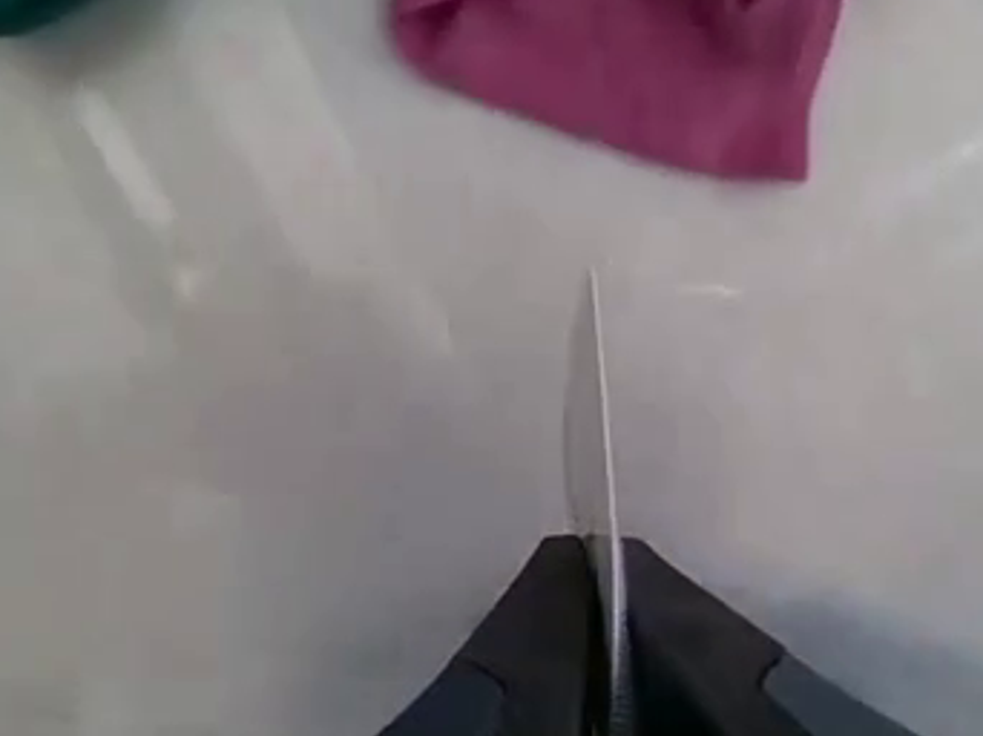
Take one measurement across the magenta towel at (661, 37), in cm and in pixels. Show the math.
True size ≈ 12.5 cm
Endpoints: (395, 37), (832, 37)
Size in pixels = 832 - 395 = 437 px
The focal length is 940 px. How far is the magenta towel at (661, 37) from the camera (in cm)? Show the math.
Distance = focal length · true size / size in pixels = 940 · 12.5 / 437 = 26.9 cm
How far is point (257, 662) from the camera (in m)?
0.26
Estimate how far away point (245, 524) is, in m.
0.26
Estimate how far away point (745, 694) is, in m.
0.07
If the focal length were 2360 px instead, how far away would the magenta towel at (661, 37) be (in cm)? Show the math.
Distance = focal length · true size / size in pixels = 2360 · 12.5 / 437 = 67.5 cm
